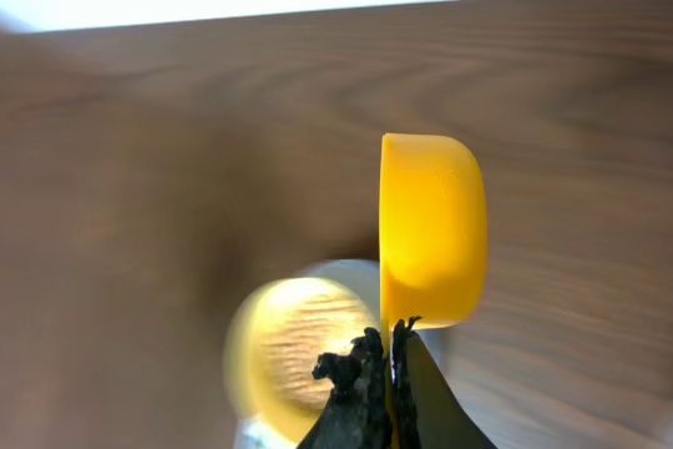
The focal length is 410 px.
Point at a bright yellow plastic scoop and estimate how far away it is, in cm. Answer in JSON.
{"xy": [434, 222], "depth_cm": 11.4}
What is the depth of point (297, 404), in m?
0.317
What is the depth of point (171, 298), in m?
0.469
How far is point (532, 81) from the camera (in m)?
0.340
